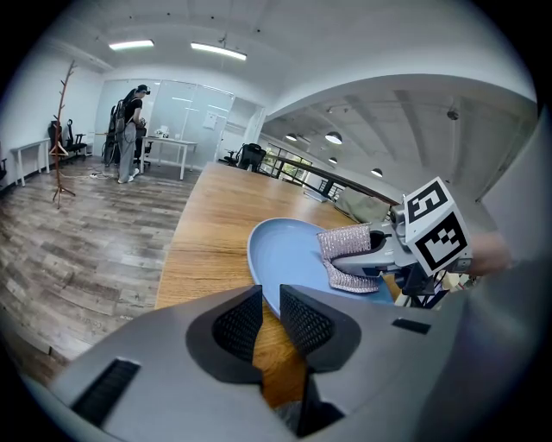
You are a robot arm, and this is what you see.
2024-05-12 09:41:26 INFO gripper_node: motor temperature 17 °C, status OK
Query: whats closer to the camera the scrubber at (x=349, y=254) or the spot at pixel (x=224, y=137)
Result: the scrubber at (x=349, y=254)
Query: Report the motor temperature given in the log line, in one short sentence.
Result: The motor temperature is 17 °C.
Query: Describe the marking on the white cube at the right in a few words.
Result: Black-and-white square fiducial markers
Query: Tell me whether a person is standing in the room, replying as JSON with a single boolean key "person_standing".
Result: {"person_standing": true}
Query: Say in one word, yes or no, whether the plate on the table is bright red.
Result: No
